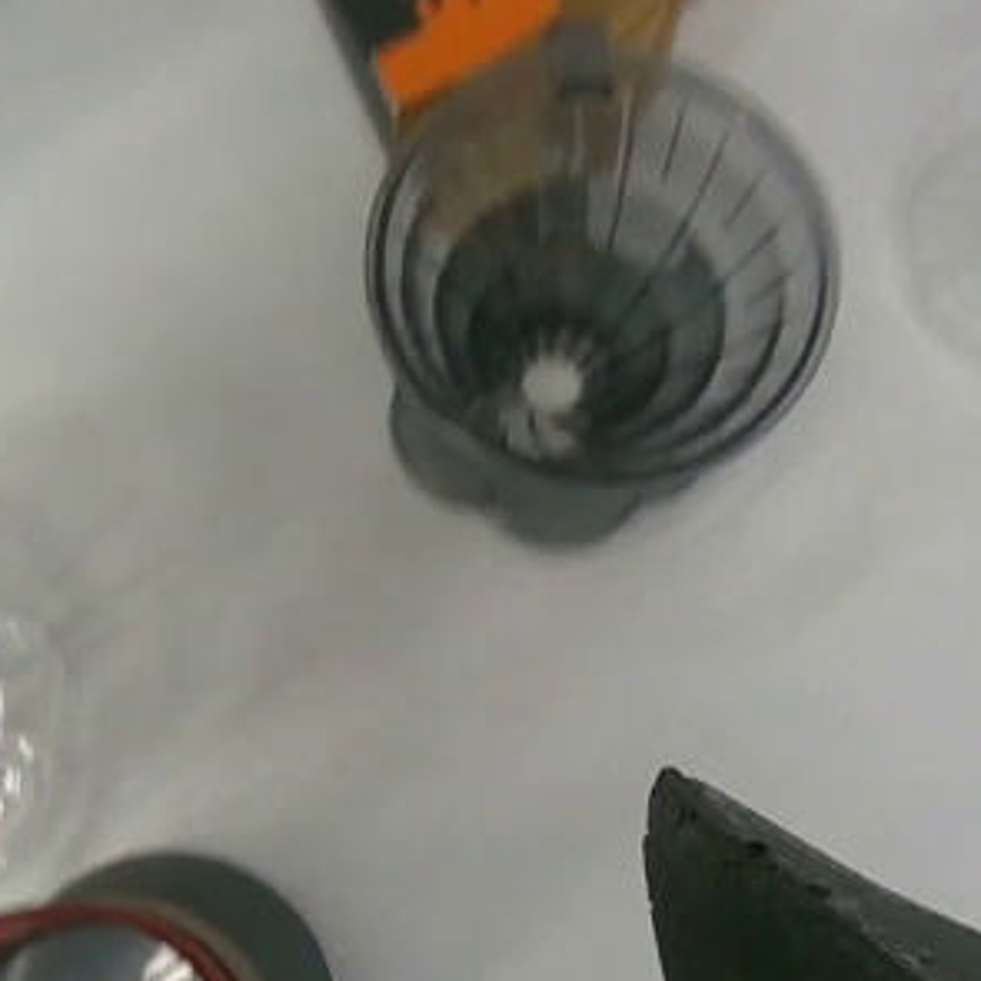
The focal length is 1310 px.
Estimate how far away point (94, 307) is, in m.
0.380
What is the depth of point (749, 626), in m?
0.358
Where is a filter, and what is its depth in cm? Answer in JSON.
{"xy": [603, 237], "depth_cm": 33.8}
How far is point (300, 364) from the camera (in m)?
0.375
